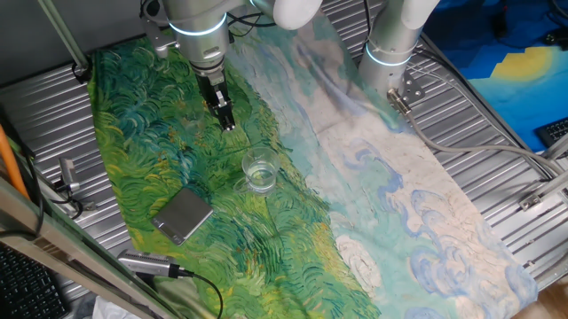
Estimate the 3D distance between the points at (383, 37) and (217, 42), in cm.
47.8
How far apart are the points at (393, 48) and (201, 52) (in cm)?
52.8
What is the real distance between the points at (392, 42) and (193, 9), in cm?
56.0
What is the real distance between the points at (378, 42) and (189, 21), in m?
0.553
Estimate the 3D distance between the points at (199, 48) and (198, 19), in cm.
6.7
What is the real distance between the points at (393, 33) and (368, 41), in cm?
10.2
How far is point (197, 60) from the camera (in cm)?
73.8
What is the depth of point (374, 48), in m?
1.060
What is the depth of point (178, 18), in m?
0.651
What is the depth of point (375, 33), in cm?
102.9
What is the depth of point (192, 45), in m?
0.704
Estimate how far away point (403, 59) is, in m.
1.076
